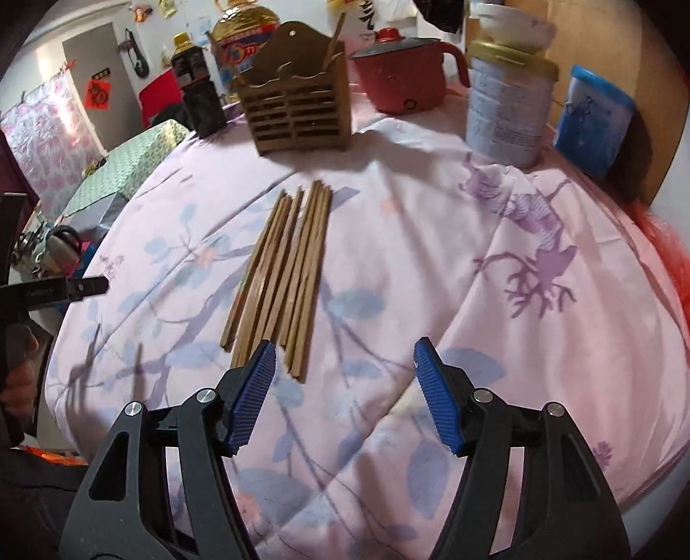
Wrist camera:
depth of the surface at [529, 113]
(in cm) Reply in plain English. Looking through the camera, the surface at [529, 113] is about 23.3 centimeters away.
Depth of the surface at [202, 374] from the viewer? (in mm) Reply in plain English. The distance between the lens and the surface at [202, 374] is 180 millimeters.
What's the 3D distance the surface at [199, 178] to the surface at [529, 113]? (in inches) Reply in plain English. The estimated distance from the surface at [529, 113] to the surface at [199, 178] is 19.4 inches.
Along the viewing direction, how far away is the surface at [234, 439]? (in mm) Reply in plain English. From the lens, the surface at [234, 439] is about 62 millimeters away.
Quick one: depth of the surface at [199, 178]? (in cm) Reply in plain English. The surface at [199, 178] is at a depth of 35.9 centimeters.
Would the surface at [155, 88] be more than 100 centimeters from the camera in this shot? yes
